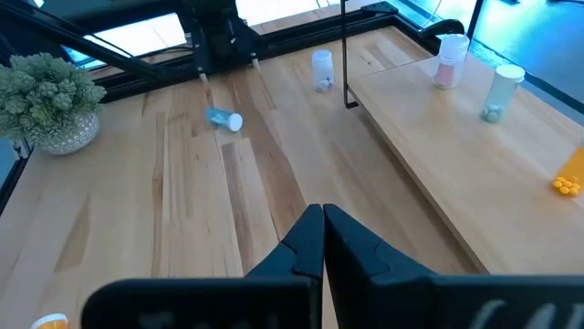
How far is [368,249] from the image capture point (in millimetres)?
69

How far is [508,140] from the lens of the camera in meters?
0.326

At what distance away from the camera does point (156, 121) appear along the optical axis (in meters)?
0.515

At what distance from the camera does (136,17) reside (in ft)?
2.749

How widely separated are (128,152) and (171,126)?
0.077 meters

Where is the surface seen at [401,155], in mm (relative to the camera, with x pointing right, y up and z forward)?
(116, 11, 333)

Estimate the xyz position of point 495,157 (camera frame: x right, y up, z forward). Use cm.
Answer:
(21.1, 0.8, 31.3)

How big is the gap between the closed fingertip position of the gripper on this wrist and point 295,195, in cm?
26.1

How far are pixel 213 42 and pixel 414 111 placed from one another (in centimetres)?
40.2

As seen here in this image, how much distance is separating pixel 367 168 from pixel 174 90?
408mm

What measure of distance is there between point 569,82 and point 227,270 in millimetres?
2360

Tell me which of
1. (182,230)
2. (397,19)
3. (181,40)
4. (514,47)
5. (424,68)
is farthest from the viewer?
(514,47)

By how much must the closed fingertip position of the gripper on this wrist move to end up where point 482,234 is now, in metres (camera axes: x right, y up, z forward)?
(0.152, -0.043, 0.150)

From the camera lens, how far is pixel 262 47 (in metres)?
0.609

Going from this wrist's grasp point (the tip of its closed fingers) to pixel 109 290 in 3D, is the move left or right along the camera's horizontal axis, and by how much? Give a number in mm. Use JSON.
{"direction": "left", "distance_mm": 33}

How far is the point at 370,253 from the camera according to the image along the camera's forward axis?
0.220 feet

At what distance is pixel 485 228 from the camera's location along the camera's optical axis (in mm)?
263

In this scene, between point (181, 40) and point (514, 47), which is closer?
point (181, 40)

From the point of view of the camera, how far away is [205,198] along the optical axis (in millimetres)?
384

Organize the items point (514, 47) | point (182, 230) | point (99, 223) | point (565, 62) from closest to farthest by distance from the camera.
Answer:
point (182, 230)
point (99, 223)
point (565, 62)
point (514, 47)

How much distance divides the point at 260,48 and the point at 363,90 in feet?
0.929

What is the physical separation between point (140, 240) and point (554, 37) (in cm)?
290.2

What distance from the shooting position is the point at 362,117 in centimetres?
45.4

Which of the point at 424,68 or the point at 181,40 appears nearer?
the point at 424,68

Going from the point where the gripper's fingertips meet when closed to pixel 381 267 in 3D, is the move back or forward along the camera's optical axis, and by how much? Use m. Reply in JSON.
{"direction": "back", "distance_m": 0.048}

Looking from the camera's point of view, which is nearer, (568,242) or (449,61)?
(568,242)

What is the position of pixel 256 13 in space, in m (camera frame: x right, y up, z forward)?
(-0.105, 0.390, 0.756)
